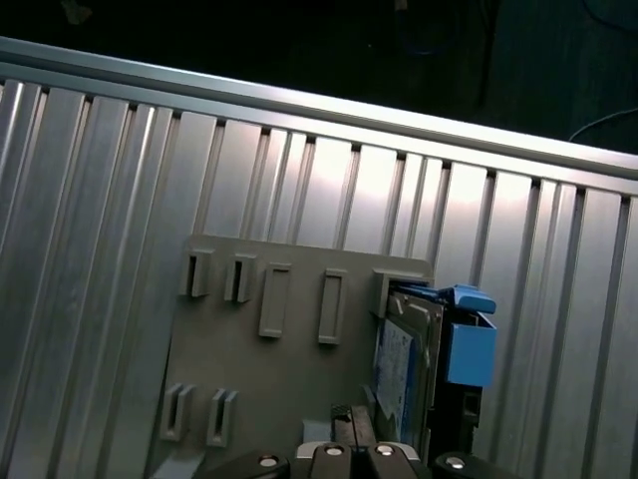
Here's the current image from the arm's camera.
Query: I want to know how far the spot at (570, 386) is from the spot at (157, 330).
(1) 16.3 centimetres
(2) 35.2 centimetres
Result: 2
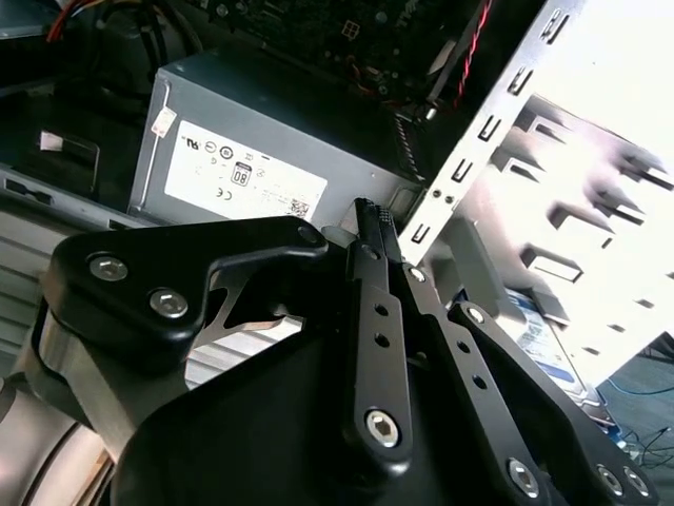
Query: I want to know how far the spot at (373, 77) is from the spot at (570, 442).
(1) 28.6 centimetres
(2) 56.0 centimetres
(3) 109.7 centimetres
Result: 1
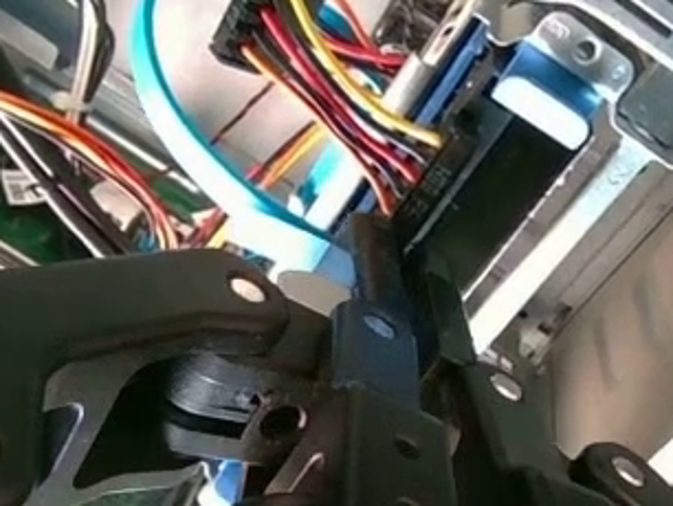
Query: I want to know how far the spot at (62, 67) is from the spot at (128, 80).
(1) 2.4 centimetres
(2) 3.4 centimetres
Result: 1
